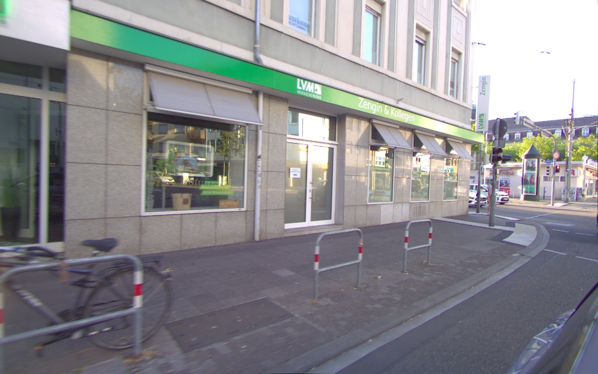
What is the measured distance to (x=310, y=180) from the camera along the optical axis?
8.48 meters

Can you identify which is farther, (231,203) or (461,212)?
(461,212)

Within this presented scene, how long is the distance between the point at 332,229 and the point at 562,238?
6.41 m

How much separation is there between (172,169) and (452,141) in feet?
37.0

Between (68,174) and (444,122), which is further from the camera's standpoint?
(444,122)

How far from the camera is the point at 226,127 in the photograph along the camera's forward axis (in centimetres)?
754

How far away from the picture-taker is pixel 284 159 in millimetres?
7468

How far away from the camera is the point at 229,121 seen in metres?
6.52

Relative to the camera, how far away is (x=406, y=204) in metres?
11.0

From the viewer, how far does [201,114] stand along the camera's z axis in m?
5.55

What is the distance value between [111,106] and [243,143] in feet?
8.75

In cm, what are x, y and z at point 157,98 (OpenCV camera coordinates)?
(-229, -136, 513)

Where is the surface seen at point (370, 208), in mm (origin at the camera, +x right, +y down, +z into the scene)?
(2375, 753, 9688)

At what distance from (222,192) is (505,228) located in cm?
906

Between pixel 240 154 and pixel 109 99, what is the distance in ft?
9.07

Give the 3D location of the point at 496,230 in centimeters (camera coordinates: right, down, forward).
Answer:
(629, 140, 966)

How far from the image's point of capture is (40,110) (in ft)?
19.7

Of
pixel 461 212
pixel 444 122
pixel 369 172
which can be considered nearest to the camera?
pixel 369 172

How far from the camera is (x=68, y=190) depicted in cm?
483

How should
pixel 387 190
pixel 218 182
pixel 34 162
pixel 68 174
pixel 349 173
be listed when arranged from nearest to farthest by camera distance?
1. pixel 68 174
2. pixel 34 162
3. pixel 218 182
4. pixel 349 173
5. pixel 387 190

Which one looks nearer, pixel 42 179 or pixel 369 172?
pixel 42 179

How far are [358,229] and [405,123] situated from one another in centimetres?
423

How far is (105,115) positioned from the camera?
512 cm
